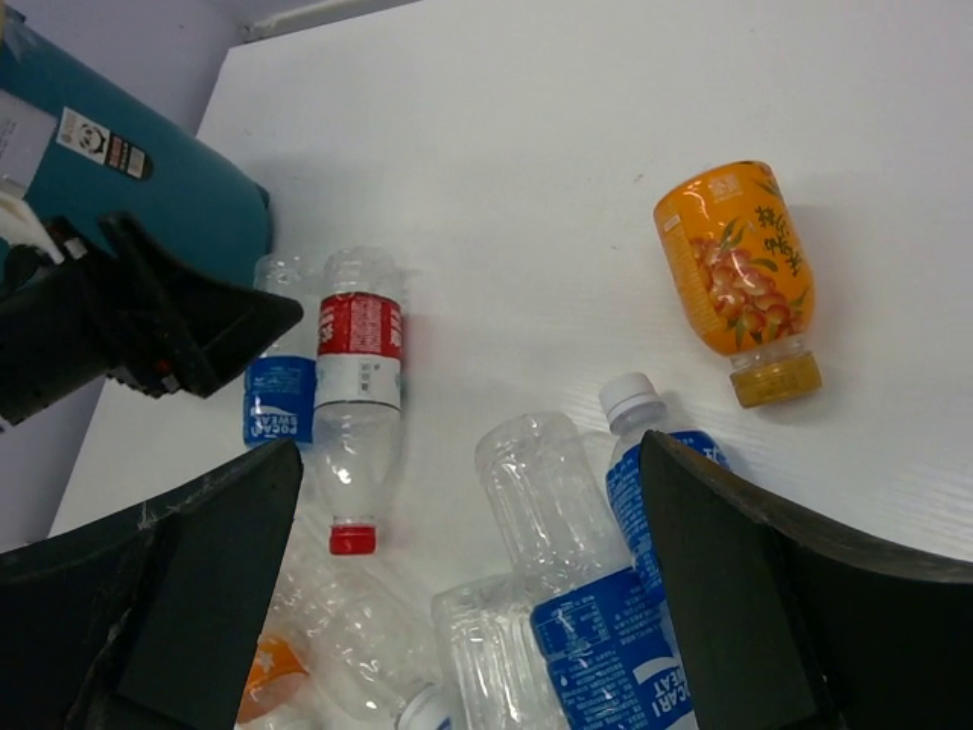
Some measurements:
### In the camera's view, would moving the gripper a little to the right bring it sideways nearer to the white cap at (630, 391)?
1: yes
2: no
1

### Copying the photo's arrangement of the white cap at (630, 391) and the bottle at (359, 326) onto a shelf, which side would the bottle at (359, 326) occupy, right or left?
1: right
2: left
2

